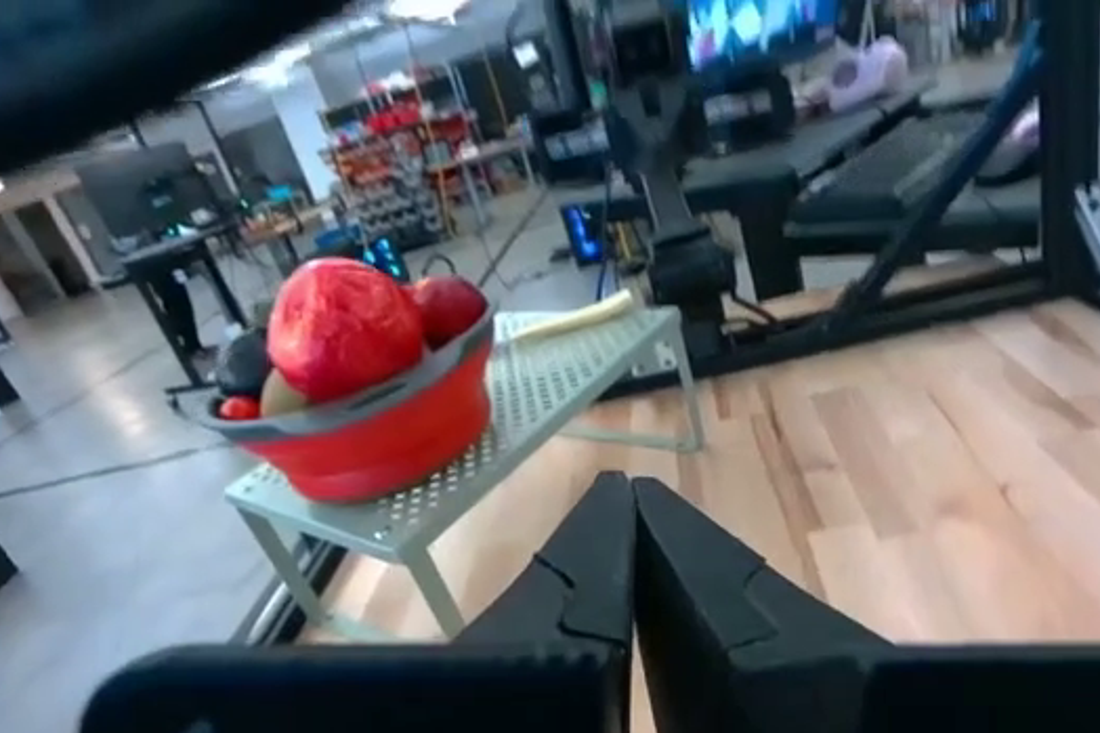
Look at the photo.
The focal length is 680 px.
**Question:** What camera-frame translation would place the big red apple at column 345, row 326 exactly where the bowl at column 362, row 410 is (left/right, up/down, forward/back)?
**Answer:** Right 0.6 cm, then down 4.3 cm, then forward 0.7 cm.

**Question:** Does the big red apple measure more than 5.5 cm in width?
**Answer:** Yes.

